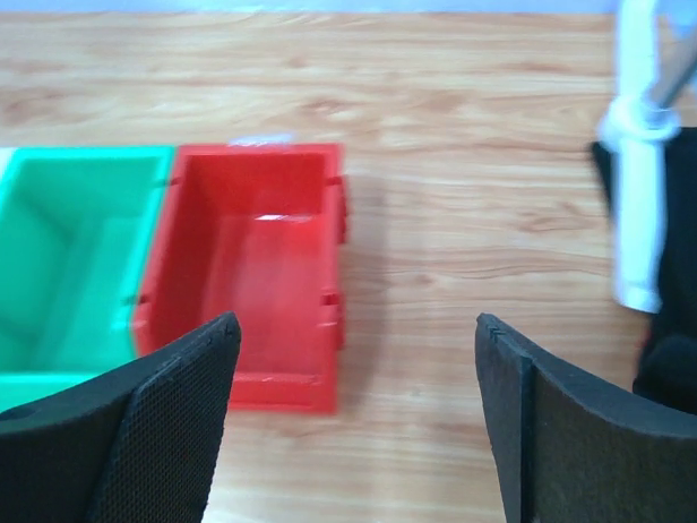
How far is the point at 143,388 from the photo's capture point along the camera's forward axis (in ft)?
0.294

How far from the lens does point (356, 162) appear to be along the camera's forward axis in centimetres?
44.1

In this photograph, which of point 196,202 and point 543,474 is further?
point 196,202

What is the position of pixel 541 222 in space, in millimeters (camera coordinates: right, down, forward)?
(161, -32, 394)

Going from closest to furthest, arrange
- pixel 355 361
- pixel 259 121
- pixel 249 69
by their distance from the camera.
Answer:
pixel 355 361, pixel 259 121, pixel 249 69

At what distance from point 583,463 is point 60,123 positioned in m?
0.555

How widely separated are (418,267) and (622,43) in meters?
0.324

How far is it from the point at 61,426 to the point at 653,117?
457 millimetres

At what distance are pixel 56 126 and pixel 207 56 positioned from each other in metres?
0.165

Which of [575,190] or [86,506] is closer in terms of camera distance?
[86,506]

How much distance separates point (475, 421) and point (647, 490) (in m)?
0.287

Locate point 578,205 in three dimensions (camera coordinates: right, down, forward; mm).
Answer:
(195, -47, 399)

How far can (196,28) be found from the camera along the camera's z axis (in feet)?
1.801

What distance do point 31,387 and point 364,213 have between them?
10.39 inches

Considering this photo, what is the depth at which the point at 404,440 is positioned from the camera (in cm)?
32.3

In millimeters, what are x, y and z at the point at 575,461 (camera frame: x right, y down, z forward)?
(35, 31, 73)

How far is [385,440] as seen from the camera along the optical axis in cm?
32.4

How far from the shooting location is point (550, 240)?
1.265 feet

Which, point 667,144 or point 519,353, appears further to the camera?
point 667,144

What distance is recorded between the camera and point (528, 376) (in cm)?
9.7

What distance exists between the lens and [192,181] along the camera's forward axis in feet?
1.188

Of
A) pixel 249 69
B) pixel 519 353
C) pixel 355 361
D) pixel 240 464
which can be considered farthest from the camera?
pixel 249 69

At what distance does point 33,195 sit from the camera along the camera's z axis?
372mm
